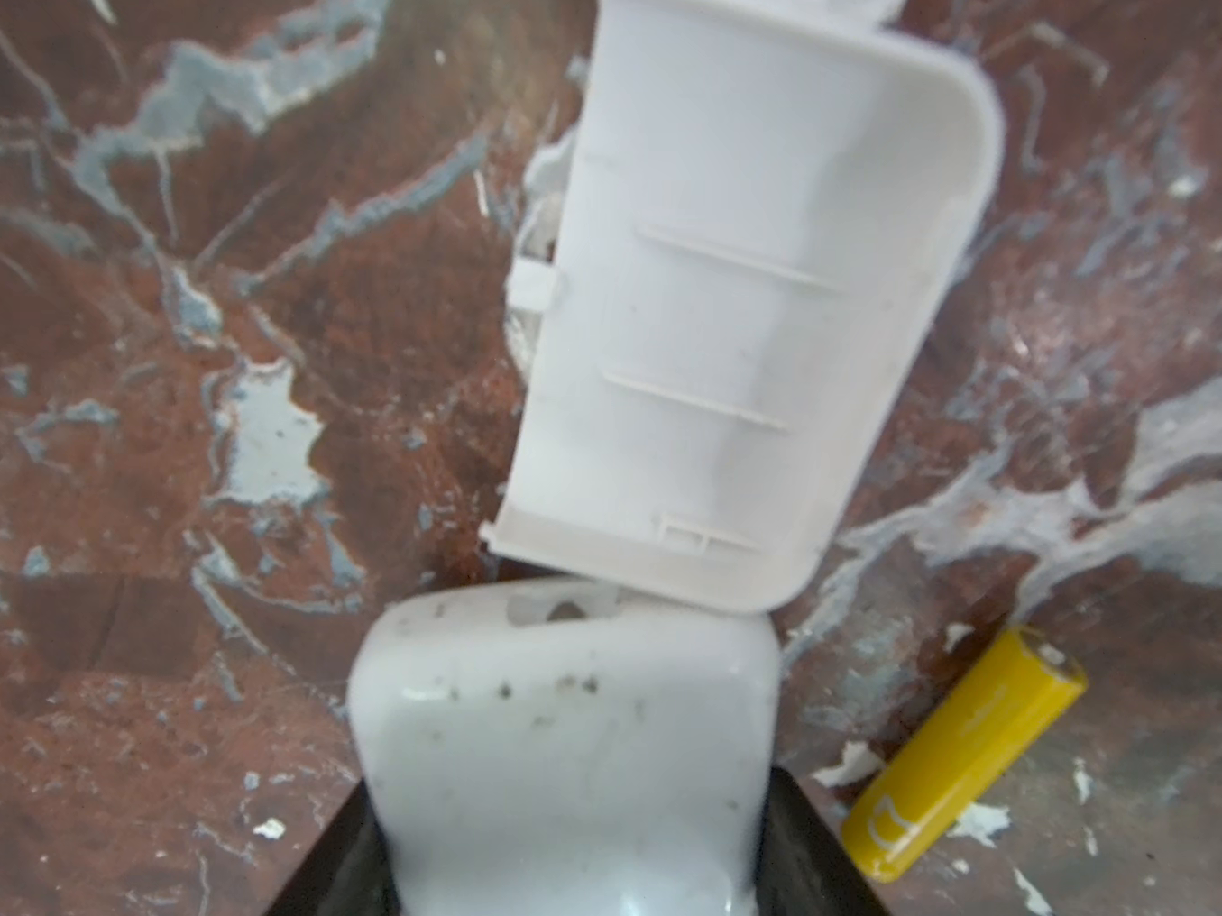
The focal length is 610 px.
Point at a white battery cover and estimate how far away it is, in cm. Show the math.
Position in the image: (747, 295)
Endpoints: (556, 243), (919, 343)
Size in pixels = √((919 - 556)² + (343 - 243)²) = 377 px
True size ≈ 3.8 cm
Distance = focal length × true size / size in pixels = 610 × 3.8 / 377 = 6.1 cm
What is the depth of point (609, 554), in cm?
7.5
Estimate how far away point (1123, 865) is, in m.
0.10
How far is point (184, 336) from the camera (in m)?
0.08
